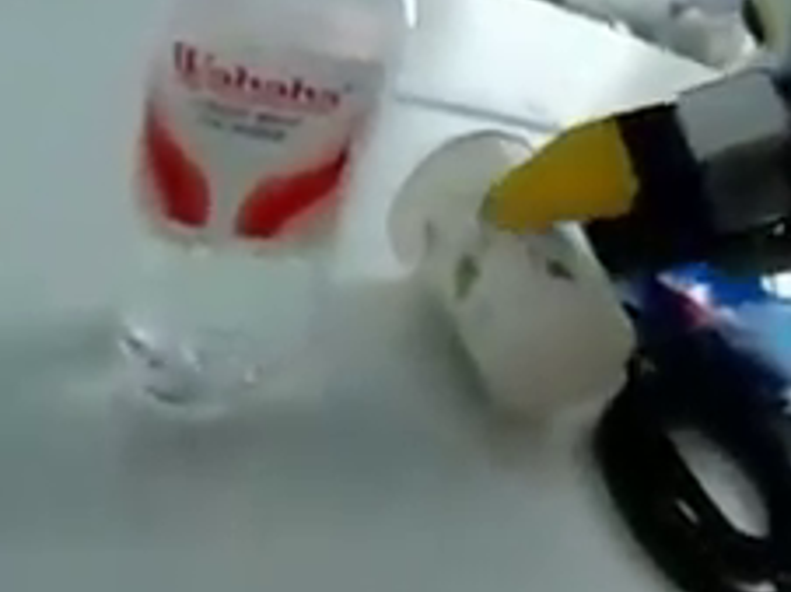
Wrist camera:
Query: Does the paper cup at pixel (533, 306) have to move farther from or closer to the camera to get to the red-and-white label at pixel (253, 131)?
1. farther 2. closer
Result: 2
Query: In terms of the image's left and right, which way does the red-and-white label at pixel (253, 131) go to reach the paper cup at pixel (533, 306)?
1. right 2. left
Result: 1
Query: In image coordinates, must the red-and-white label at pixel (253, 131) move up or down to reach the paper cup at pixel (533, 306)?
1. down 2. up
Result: 1
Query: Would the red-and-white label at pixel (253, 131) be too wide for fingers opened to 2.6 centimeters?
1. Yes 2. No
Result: 1
